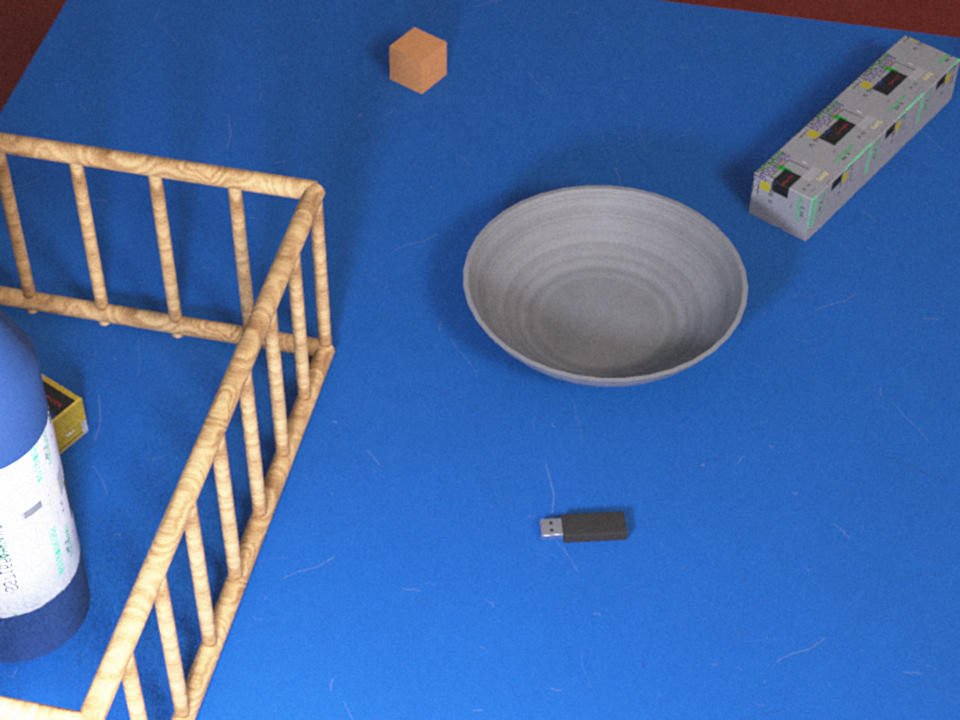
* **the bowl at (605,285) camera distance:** 1.2 m
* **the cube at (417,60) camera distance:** 1.3 m
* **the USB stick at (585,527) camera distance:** 1.1 m
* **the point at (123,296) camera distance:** 1.2 m
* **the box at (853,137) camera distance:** 1.3 m
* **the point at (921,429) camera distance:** 1.1 m
